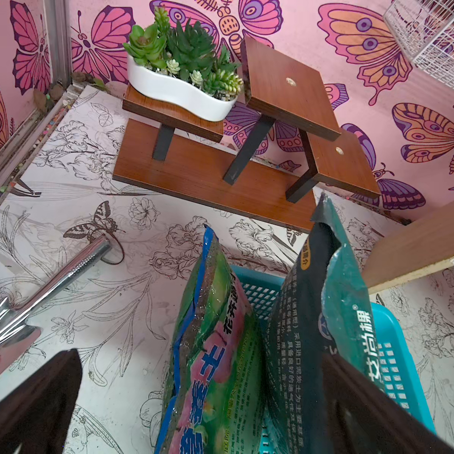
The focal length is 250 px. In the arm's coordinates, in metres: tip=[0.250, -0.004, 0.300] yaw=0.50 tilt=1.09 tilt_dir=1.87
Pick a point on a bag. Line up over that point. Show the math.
Bag: at (211, 399)
Spot straight below the gripper: (123, 392)
Offset right in the picture: about 0.061 m
Offset up in the picture: about -0.009 m
Picture right, in the arm's axes = (cos(yaw), sin(yaw)) = (cos(0.50), sin(0.50)) = (0.878, 0.479)
Picture up, in the arm's axes = (-sin(yaw), cos(yaw)) = (-0.479, 0.878)
Move = offset right * picture right + offset up * picture up = 0.061 * (0.878, 0.479) + (-0.009) * (-0.479, 0.878) = (0.058, 0.021) m
New position = tip + move = (0.250, -0.004) + (0.058, 0.021) = (0.308, 0.017) m
Distance to move = sqrt(0.058^2 + 0.021^2) = 0.062 m
Already lined up (within 0.02 m)? 0.062 >= 0.02, so no
